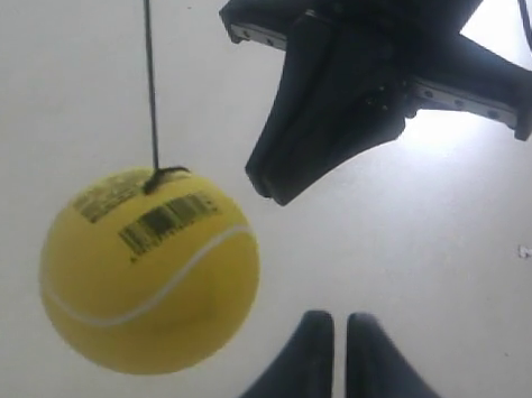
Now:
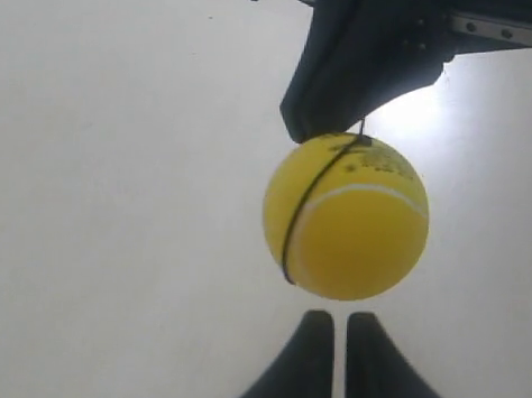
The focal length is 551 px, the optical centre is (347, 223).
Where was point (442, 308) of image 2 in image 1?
[385, 292]
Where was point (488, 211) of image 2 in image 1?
[440, 201]
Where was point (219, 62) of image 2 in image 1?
[192, 54]
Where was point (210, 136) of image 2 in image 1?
[177, 126]
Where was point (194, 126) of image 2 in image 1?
[163, 116]
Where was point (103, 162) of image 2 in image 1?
[72, 150]
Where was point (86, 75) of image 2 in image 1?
[61, 66]
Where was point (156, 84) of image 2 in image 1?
[128, 75]
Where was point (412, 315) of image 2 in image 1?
[356, 298]
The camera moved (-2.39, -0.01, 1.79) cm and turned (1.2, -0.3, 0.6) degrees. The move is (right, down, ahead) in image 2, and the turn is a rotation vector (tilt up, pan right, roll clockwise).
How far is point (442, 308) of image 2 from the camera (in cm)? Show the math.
In image 1: (385, 292)
Lens distortion: small
Without the rotation = (385, 292) rotated by (-1.2, 0.3, -0.6) degrees = (389, 303)
Shift in x = 389 - 442 = -53 px
Pixels from centre = 389 - 347 = 42 px
Depth = (focal length × move right - pixels from centre × move ahead) / shift = (551 × (-2.39) - 42 × 1.79) / (-53) = (-1316.89 - 75.18) / (-53) = -1392.07 / (-53) = 26.3 cm
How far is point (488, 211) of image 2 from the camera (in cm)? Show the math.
In image 1: (440, 201)
Lens distortion: small
Without the rotation = (440, 201) rotated by (-1.2, 0.3, -0.6) degrees = (443, 212)
Shift in x = 443 - 488 = -45 px
Pixels from centre = 443 - 347 = 96 px
Depth = (focal length × move right - pixels from centre × move ahead) / shift = (551 × (-2.39) - 96 × 1.79) / (-45) = (-1316.89 - 171.84) / (-45) = -1488.73 / (-45) = 33.1 cm
